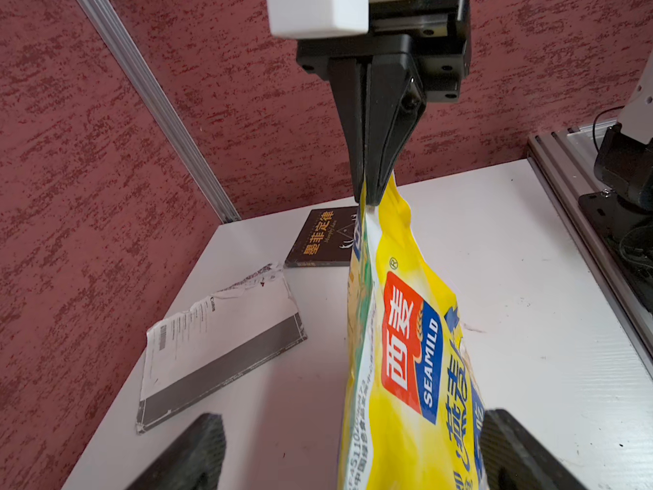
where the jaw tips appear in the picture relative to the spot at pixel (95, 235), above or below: below
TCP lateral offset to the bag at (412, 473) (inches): 1.1 to the right
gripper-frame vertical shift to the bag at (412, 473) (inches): 3.1 down
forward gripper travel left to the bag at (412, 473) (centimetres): 3.3
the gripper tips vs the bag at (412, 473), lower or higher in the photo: higher
